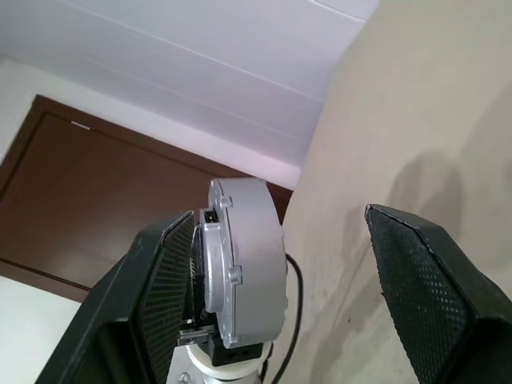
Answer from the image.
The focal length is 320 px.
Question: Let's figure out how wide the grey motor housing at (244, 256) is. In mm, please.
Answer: about 34 millimeters

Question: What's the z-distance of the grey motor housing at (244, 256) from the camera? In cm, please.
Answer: about 12.5 centimeters

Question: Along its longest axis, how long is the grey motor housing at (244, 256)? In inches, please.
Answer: about 2.9 inches

